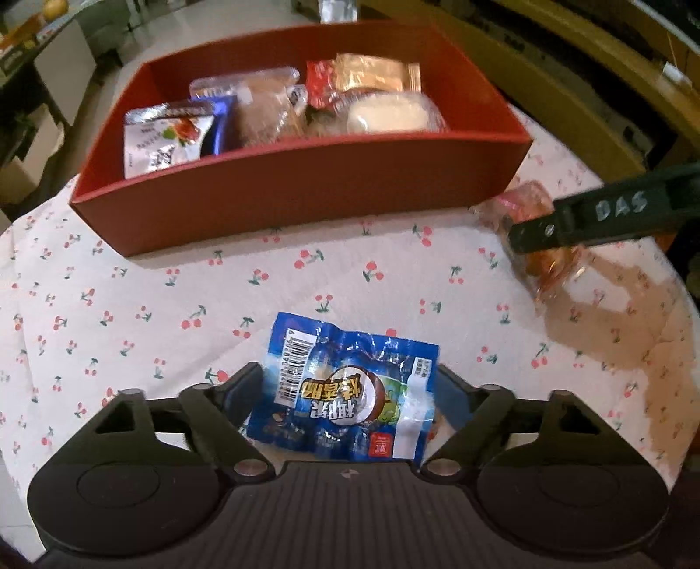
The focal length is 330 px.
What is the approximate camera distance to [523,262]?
0.633ft

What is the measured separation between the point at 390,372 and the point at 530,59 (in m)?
0.402

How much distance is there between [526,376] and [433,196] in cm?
13.1

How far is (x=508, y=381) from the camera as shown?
0.174m

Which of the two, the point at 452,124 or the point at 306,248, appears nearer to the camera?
the point at 306,248

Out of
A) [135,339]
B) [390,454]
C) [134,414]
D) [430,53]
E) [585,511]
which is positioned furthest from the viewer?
[430,53]

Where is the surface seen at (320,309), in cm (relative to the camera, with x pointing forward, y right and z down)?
(18.9, -1.8, 0.8)

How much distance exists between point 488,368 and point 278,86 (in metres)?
0.242

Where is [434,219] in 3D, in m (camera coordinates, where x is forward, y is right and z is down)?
(0.218, 0.058, -0.052)

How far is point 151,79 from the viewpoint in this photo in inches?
8.62

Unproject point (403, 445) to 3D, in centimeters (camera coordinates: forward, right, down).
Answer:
(13.6, 2.4, 6.8)

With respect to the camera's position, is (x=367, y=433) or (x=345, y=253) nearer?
(x=367, y=433)

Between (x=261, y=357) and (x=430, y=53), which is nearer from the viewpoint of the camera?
(x=261, y=357)

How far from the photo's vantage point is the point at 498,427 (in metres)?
0.076

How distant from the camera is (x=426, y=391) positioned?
144 mm

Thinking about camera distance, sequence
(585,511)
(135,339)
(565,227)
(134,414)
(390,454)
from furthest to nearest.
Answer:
(135,339) > (390,454) > (565,227) > (134,414) > (585,511)

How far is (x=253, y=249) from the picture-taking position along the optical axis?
0.204 metres

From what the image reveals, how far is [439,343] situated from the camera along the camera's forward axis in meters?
0.183

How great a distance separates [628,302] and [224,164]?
0.309 metres

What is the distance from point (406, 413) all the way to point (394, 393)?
0.036 feet

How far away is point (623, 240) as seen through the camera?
0.094 meters

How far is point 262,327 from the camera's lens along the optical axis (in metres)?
0.183

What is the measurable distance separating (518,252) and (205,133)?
0.211 meters
